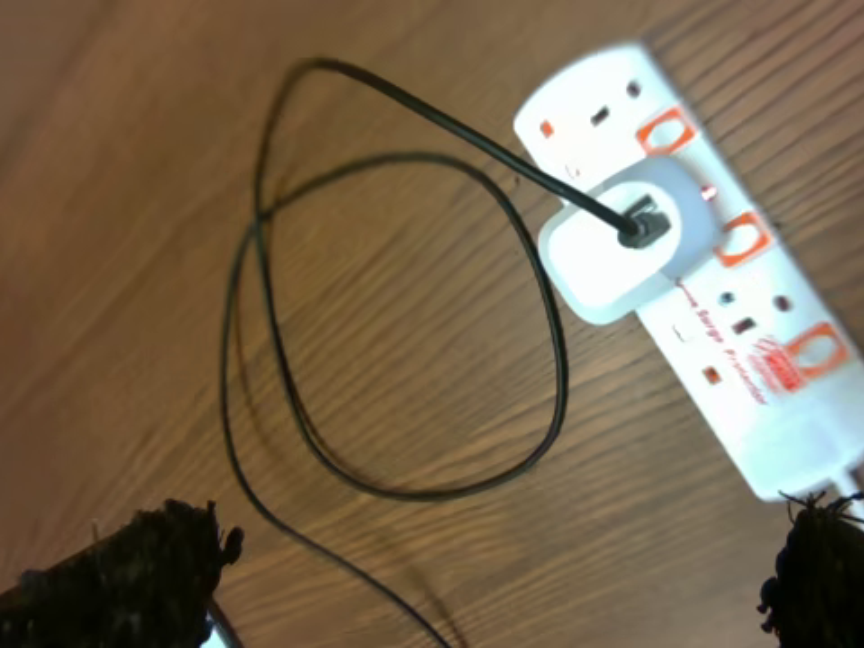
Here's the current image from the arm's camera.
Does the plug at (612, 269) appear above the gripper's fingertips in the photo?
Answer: Yep.
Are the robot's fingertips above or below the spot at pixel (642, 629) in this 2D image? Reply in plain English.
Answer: The robot's fingertips appear above the spot at pixel (642, 629) in the 2D image.
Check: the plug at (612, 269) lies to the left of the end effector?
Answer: nope
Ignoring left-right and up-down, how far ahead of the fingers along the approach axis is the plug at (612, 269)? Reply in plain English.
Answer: The approach depth from the fingertips to the plug at (612, 269) is about 14.3 cm.
